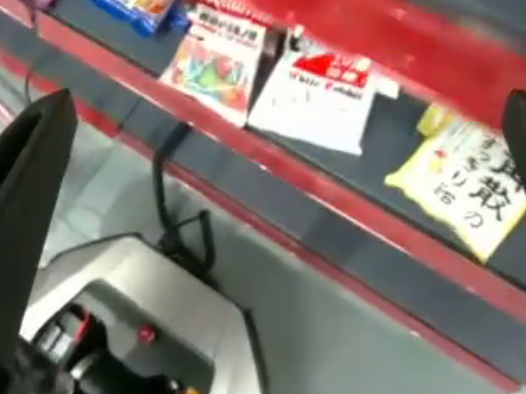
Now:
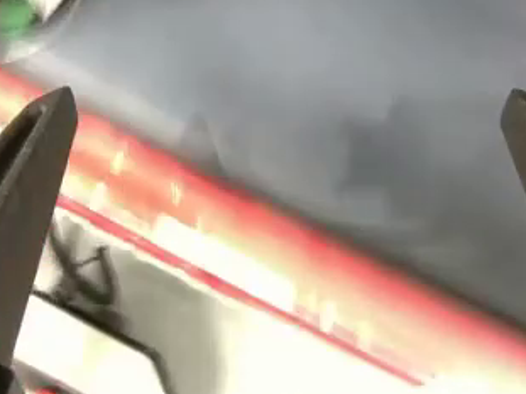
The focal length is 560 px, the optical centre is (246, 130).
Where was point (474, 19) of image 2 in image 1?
out of view
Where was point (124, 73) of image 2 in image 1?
out of view
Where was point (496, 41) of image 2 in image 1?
out of view
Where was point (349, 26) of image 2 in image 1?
out of view
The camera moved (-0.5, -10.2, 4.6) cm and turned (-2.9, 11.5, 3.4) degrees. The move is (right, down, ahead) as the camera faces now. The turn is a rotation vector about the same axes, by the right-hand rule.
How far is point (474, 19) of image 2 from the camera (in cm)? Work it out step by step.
Same point in image 1: out of view, so can't triangulate
Estimated depth ≈ 22.1 cm
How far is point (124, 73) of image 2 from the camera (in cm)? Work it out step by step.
Same point in image 1: out of view, so can't triangulate
Estimated depth ≈ 20.9 cm
